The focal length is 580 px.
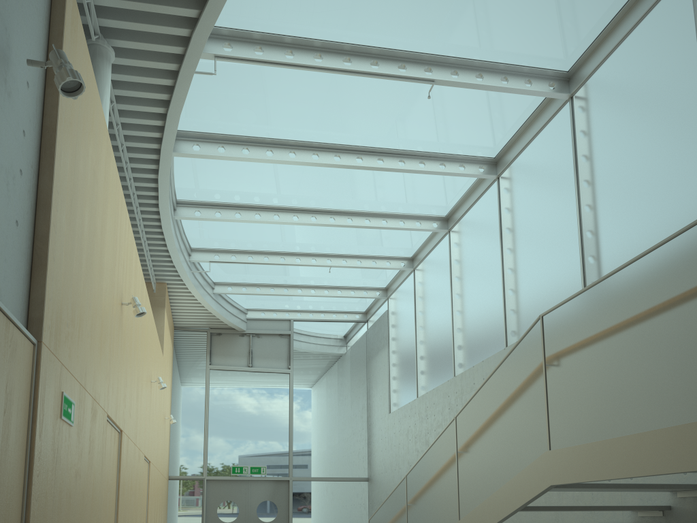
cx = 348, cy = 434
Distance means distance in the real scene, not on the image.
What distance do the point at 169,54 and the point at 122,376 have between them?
300 centimetres

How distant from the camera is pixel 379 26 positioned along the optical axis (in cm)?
567

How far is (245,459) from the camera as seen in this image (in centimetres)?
1358

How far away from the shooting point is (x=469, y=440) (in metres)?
5.35

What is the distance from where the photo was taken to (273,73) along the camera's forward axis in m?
6.22

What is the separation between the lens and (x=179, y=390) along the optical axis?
13.4m

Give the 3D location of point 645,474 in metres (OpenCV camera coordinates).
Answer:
(1.64, 0.22, 3.18)

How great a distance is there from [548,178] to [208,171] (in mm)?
4508

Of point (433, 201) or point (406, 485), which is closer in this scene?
point (406, 485)

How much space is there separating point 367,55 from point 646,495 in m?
5.21

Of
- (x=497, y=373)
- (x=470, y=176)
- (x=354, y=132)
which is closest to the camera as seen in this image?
(x=497, y=373)

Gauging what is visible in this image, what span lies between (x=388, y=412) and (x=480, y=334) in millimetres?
4409

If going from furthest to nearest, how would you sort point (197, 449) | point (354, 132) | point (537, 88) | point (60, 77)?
point (197, 449), point (354, 132), point (537, 88), point (60, 77)

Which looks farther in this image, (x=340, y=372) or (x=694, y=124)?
(x=340, y=372)

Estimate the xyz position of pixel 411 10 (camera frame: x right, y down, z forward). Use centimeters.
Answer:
(60, -404, 551)

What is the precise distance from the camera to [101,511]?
457 centimetres

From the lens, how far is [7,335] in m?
2.41

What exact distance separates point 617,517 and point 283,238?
7.34 metres

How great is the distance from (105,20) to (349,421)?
10238mm

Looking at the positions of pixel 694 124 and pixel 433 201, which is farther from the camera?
pixel 433 201

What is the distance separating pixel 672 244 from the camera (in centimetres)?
307

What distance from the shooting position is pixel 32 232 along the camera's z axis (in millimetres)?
2838

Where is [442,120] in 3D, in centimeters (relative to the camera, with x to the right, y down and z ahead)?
(118, -392, 723)
